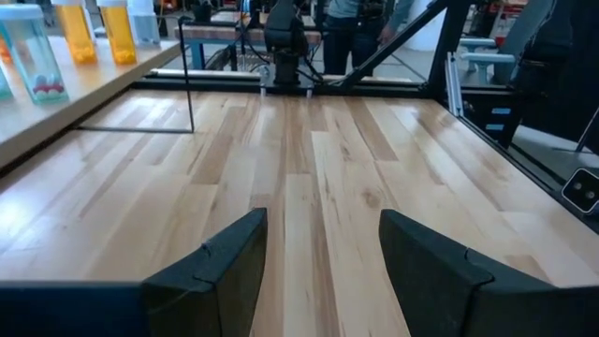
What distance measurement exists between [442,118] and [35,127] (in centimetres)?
64.4

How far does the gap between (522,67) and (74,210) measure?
0.945 m

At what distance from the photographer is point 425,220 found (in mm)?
352

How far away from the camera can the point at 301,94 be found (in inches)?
27.85

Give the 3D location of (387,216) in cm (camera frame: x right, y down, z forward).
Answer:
(2.9, 1.5, 10.0)

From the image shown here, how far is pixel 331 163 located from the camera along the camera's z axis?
1.492ft

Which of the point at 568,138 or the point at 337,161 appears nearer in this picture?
the point at 337,161

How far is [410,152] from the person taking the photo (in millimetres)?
496

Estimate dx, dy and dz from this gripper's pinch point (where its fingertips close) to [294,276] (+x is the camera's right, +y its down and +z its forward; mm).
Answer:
(-17, 77, 166)

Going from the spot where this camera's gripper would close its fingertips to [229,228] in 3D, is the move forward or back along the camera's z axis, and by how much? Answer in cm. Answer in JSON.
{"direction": "back", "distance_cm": 2.4}

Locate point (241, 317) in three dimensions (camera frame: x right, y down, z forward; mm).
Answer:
(-15, 36, 73)

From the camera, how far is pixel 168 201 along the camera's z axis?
0.358m

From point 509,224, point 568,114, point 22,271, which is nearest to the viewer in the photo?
point 22,271

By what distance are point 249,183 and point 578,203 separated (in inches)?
16.11

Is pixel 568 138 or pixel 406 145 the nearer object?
pixel 406 145

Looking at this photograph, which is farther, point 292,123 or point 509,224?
point 292,123

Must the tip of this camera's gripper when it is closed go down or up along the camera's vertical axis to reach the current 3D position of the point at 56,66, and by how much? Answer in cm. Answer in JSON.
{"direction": "up", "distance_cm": 9.6}

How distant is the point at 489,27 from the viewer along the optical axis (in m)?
4.468

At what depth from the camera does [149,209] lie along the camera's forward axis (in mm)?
345

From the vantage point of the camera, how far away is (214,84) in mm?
708

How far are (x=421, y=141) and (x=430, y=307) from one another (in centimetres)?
49.6

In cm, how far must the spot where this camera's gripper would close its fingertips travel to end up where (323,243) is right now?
21.1

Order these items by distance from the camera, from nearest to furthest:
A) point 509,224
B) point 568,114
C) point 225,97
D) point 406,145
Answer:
point 509,224
point 406,145
point 225,97
point 568,114

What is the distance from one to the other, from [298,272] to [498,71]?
181.3cm

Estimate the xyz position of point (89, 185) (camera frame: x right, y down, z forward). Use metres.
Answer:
(-0.267, 0.019, 0.378)

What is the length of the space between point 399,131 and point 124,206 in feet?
1.503

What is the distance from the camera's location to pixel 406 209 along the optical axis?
1.205 feet
